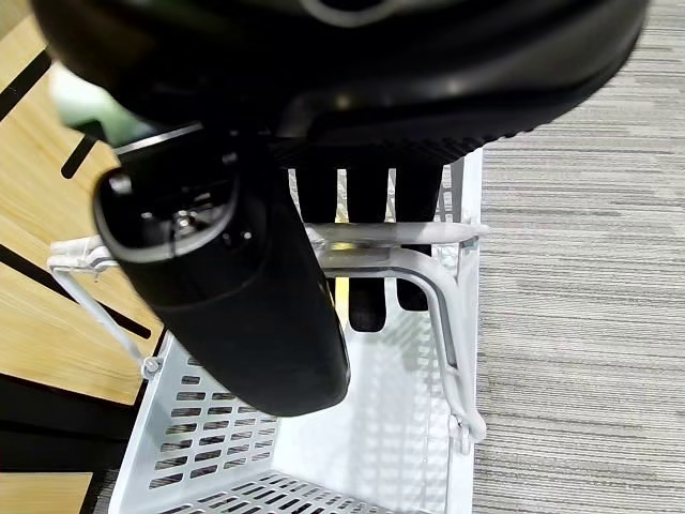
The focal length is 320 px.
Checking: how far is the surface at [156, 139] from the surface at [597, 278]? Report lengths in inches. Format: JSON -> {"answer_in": 32.1}
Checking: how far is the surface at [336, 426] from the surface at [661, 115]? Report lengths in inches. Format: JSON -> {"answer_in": 47.1}
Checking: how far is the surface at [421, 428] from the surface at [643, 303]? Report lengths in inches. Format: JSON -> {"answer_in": 21.6}
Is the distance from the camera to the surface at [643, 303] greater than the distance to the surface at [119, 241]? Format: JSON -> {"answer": true}
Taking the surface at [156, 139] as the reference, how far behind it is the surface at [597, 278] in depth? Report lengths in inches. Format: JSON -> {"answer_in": 23.7}
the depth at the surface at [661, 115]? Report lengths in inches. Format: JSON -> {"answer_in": 34.9}
